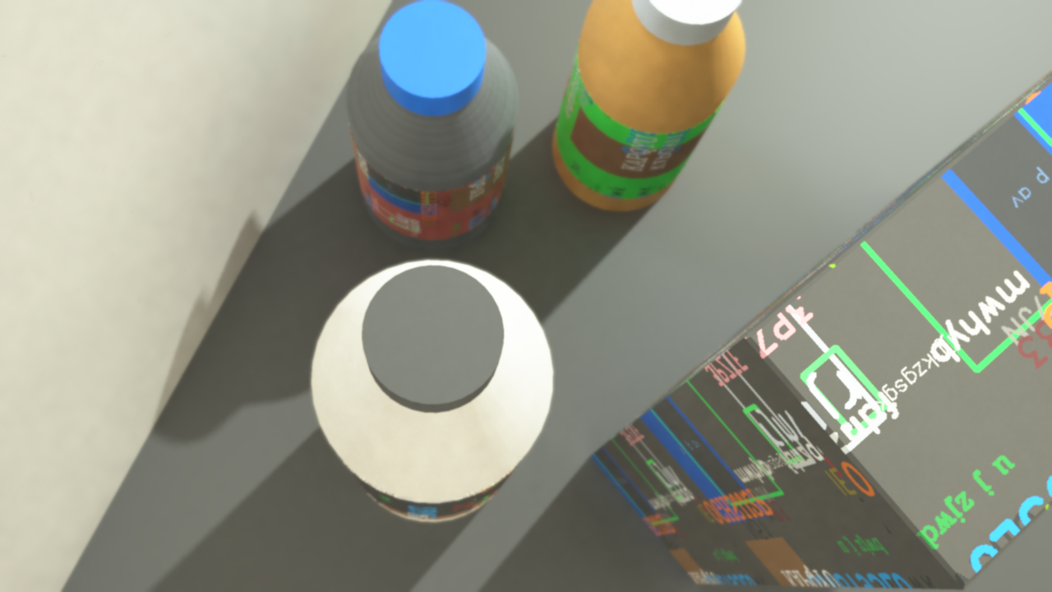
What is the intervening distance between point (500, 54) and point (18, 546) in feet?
0.67

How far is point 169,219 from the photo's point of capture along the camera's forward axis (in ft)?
1.07

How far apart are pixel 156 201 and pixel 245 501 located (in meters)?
0.13

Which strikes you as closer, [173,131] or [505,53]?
[173,131]

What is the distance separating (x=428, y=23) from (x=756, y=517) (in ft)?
0.53

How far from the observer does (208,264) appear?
0.38 metres

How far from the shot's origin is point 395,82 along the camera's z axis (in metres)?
0.32

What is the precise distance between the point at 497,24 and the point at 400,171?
0.13 m

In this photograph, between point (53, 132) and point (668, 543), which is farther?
point (668, 543)

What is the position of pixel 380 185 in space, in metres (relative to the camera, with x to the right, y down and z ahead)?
(-0.047, -0.036, 0.370)

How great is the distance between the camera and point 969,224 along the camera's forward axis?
0.710 ft

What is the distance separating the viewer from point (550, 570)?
1.314 feet

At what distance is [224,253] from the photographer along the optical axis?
1.279 feet

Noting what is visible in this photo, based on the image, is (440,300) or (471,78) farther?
(471,78)

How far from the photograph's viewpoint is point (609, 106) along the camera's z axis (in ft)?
1.16

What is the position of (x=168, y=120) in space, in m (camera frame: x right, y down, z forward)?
(-0.092, -0.045, 0.293)

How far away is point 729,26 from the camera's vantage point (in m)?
0.33
